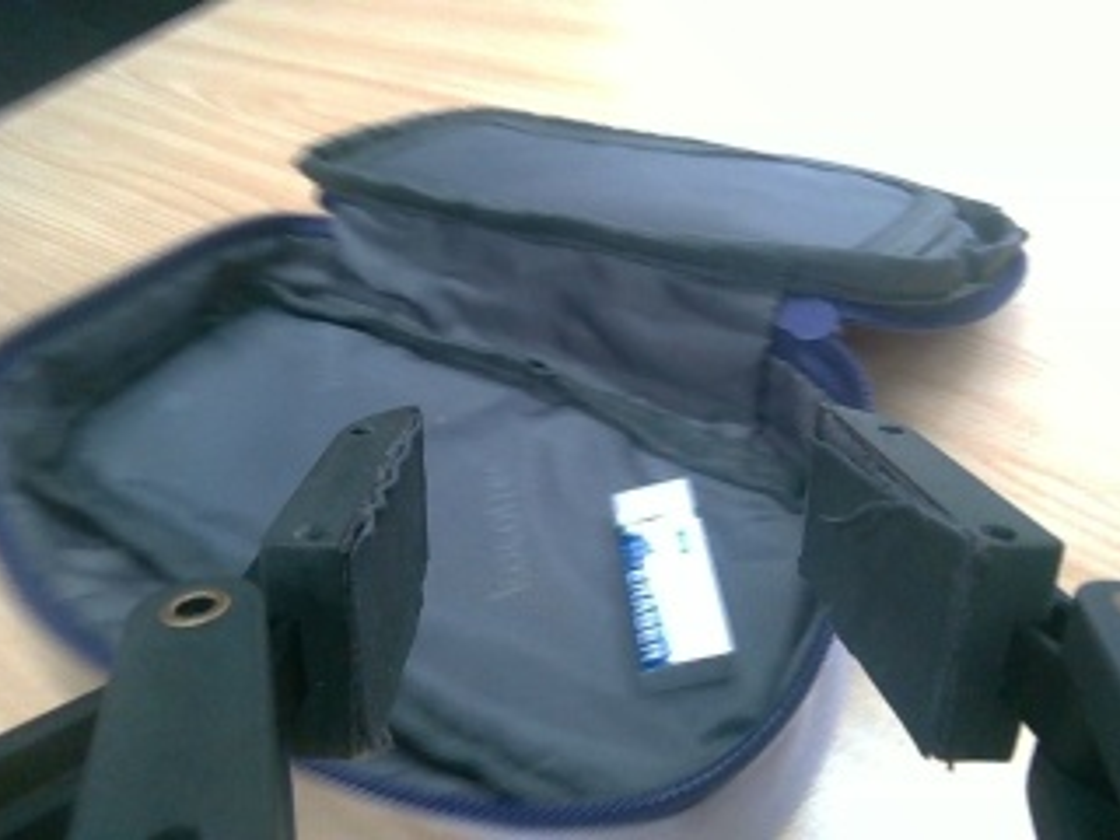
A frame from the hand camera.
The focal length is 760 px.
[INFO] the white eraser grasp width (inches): 0.7
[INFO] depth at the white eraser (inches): 6.1
